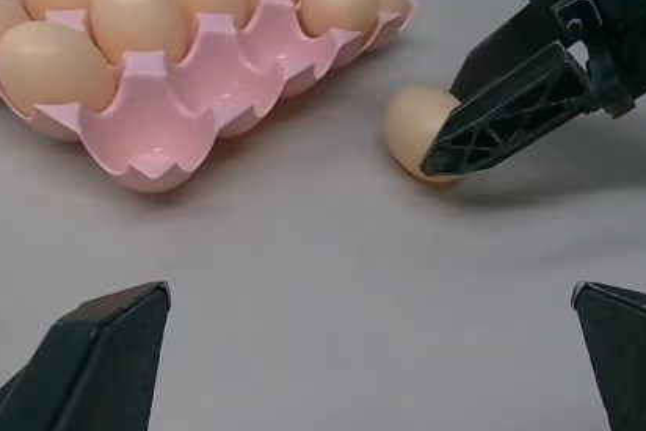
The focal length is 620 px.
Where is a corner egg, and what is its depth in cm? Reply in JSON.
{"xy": [134, 11], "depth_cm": 25.2}
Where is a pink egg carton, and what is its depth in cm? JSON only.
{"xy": [165, 119], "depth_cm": 24.9}
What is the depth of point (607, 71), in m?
0.222
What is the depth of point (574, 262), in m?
0.258
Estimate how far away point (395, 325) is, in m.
0.219
